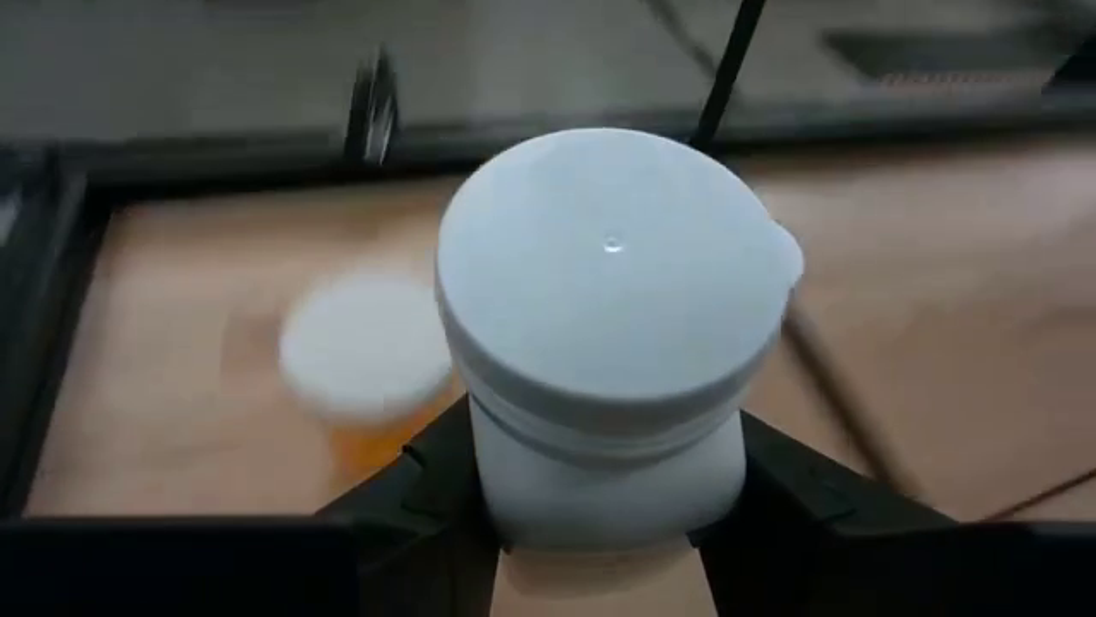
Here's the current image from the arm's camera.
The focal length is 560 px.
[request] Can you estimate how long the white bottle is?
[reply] 0.057 m.
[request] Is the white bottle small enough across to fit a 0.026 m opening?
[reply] Nope.
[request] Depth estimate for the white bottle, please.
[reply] 0.059 m.
